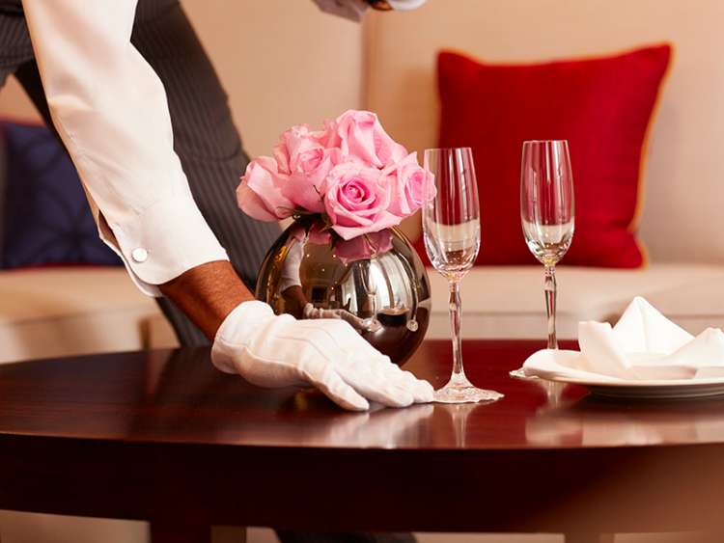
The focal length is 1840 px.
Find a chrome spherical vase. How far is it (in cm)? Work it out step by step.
Location: (350, 285)
Endpoints: (267, 254), (428, 312)
Size in the image = √((428 − 267)² + (312 − 254)²) = 171 px
True size ≈ 16.7 cm
Depth = focal length × true size ÷ size in the image = 1840 × 16.7 ÷ 171 = 179.7 cm
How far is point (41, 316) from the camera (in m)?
2.602
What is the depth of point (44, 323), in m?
2.605
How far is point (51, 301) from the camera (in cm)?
267.6
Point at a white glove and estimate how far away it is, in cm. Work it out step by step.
Location: (312, 359)
Endpoints: (217, 332), (431, 393)
Size in the image = √((431 − 217)² + (393 − 332)²) = 223 px
True size ≈ 20.0 cm
Depth = focal length × true size ÷ size in the image = 1840 × 20.0 ÷ 223 = 165.0 cm
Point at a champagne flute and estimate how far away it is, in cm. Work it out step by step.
Location: (453, 250)
Endpoints: (447, 149), (462, 402)
Size in the image = √((462 − 447)² + (402 − 149)²) = 253 px
True size ≈ 23.1 cm
Depth = focal length × true size ÷ size in the image = 1840 × 23.1 ÷ 253 = 168.0 cm
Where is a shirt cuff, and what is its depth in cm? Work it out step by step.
Location: (162, 242)
Endpoints: (111, 248), (214, 235)
Size in the image = √((214 − 111)² + (248 − 235)²) = 104 px
True size ≈ 10.5 cm
Depth = focal length × true size ÷ size in the image = 1840 × 10.5 ÷ 104 = 185.8 cm
